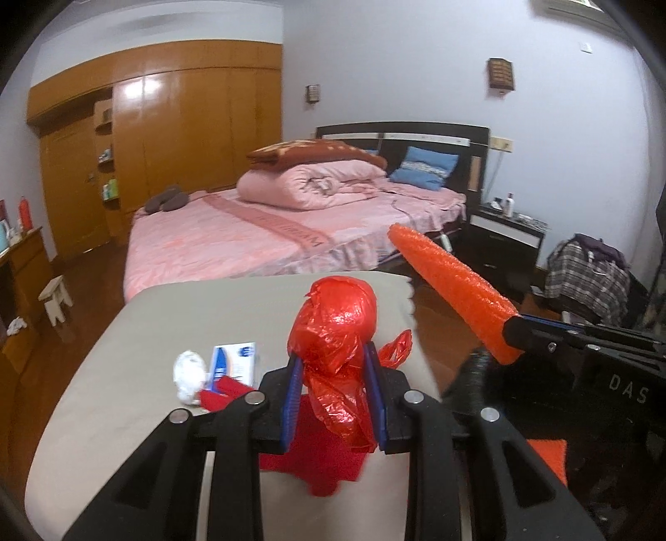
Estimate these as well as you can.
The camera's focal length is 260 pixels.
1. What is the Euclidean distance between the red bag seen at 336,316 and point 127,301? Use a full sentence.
distance from the red bag seen at 336,316 to point 127,301 is roughly 2.5 feet
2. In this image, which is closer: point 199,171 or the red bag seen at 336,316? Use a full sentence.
When point 199,171 and the red bag seen at 336,316 are compared by distance to the camera, the closer is the red bag seen at 336,316.
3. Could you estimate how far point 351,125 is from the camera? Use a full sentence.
The scene depth at point 351,125 is 7.1 feet.
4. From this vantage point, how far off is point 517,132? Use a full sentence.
Point 517,132 is at a depth of 3.7 feet.
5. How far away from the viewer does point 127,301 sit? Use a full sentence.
Point 127,301 has a depth from the camera of 1.8 feet.
